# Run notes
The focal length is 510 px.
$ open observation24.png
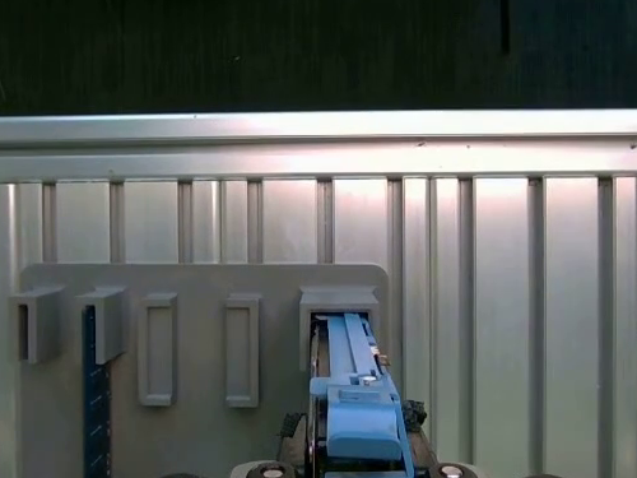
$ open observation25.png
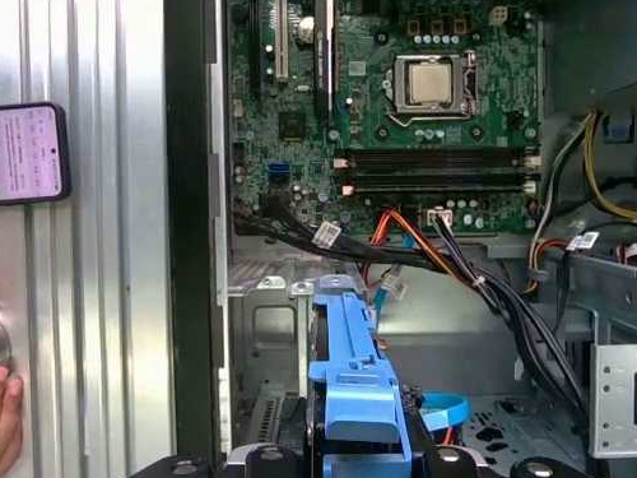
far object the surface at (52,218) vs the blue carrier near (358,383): The surface at (52,218).
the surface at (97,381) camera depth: 17.0 inches.
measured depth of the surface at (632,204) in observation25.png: 16.2 inches.
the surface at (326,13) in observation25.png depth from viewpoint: 12.7 inches.
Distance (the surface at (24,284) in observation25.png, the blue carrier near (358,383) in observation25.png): 15.3 inches.
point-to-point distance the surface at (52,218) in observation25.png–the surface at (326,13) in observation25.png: 11.0 inches.
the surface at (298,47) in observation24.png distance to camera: 42.1 inches.
